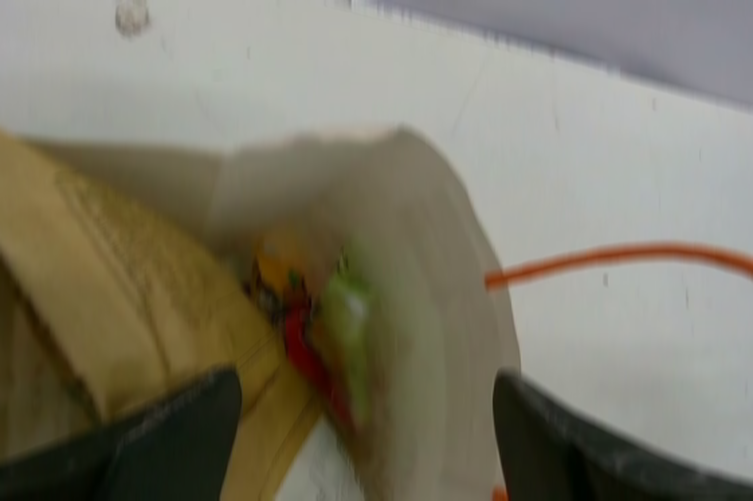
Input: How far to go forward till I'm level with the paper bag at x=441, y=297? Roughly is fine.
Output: I'd say 0.05 m.
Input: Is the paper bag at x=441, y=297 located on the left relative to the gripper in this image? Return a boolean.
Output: False
